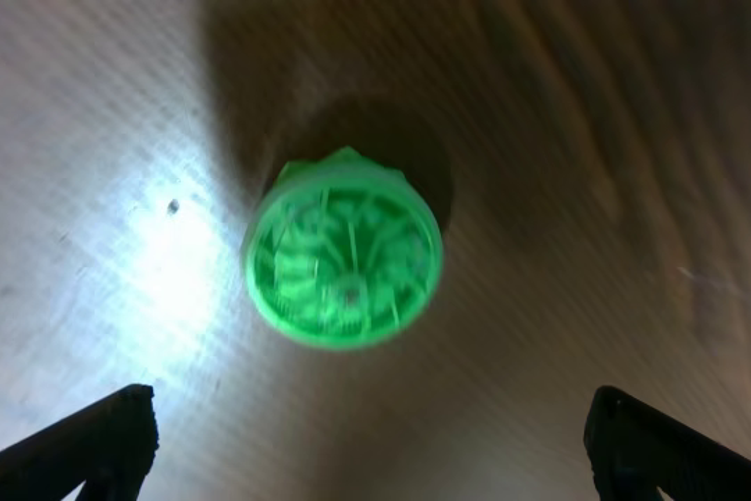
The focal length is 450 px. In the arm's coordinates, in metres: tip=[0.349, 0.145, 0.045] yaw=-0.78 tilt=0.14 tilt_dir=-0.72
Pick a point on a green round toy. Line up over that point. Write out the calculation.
Green round toy: pixel (341, 249)
Going straight down, the gripper lands at: (345, 325)
Gap right in the picture ≈ -0.001 m
Gap up in the picture ≈ 0.023 m
Picture right, in the arm's axes = (cos(yaw), sin(yaw)) = (cos(-0.78), sin(-0.78)) = (0.711, -0.703)
Picture up, in the arm's axes = (-sin(yaw), cos(yaw)) = (0.703, 0.711)
Move = gap right × picture right + gap up × picture up = -0.001 × (0.711, -0.703) + 0.023 × (0.703, 0.711) = (0.015, 0.017) m
Goal = tip + move = (0.349, 0.145) + (0.015, 0.017) = (0.364, 0.162) m
Length of the move = √(0.015² + 0.017²) = 0.023 m
Lined up before moving (within 0.02 m)? 0.023 ≥ 0.02, so no
